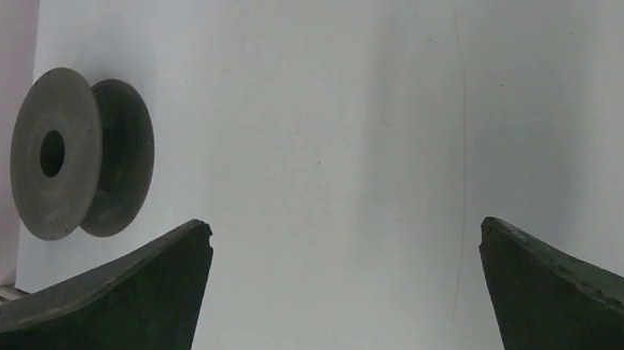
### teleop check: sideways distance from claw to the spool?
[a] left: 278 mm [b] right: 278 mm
a

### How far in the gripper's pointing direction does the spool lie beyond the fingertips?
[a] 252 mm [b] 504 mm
a

